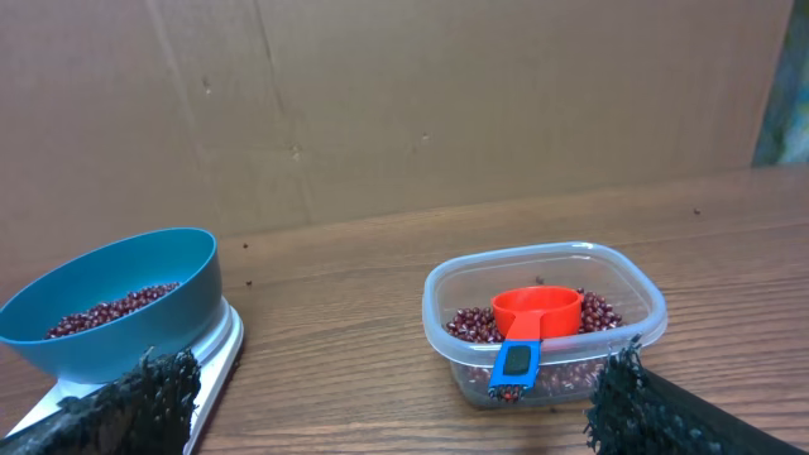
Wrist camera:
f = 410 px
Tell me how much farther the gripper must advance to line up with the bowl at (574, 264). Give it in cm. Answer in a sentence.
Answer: Moving straight along its axis, the tool tip reaches the level of the bowl at (574, 264) after 22.3 cm.
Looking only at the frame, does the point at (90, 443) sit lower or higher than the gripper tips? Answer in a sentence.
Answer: The point at (90, 443) is lower in the frame.
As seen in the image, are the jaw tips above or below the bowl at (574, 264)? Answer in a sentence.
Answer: In the image, the jaw tips are below the bowl at (574, 264).
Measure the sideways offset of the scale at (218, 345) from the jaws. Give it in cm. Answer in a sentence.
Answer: The lateral move that lines the hand up with the scale at (218, 345) is 16.3 cm left.
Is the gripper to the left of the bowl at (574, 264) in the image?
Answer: yes
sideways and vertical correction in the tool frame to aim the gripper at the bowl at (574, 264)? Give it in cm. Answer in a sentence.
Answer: Aligning the claw with the bowl at (574, 264) in the tool frame takes 14.2 cm right and 9.8 cm down.
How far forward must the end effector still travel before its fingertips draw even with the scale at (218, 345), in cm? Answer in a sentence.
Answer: Ignoring sideways offset, the scale at (218, 345) is ahead of the fingertips along the tool axis by 21.1 cm.
